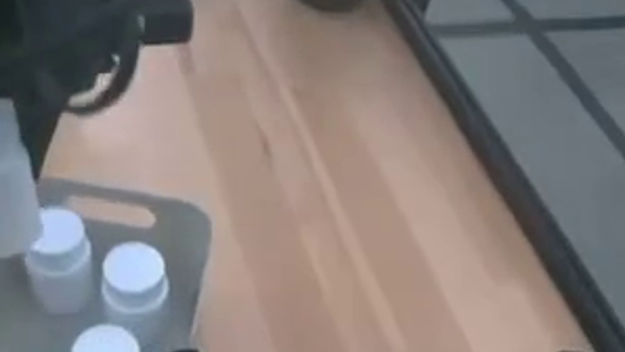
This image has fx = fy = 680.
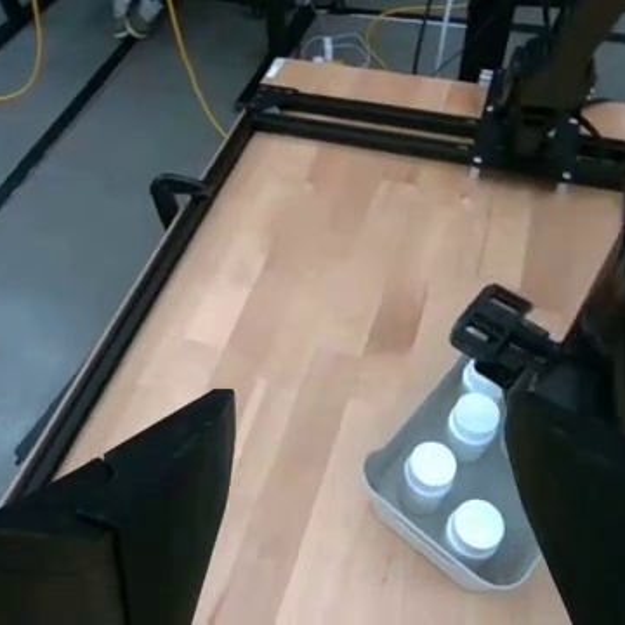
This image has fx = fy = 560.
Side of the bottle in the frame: right.
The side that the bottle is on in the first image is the left.
